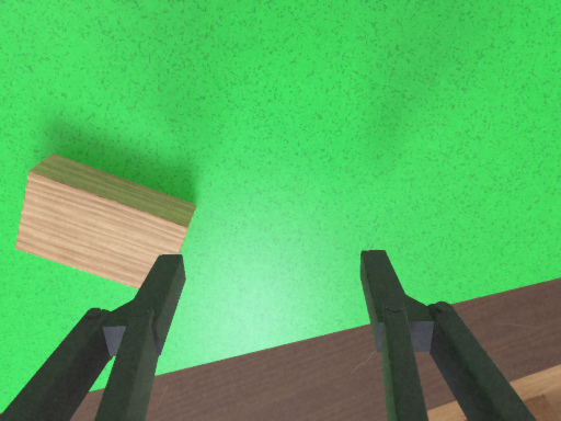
At what distance from the camera does the block seen at <99, 220> appear in centimetres? Number only.

20.5

How much distance separates the camera from pixel <170, 168> in centimetres? Number only.

21.8

What's the depth of pixel <147, 14> in this frame in centimetres? Number only.

19.1

how far is the block seen at <99, 220> from pixel <421, 367> in real life
In centimetres, please. Number only.

18.8

What is the distance between the camera and pixel <354, 9> in centimetres? Number only.

18.8

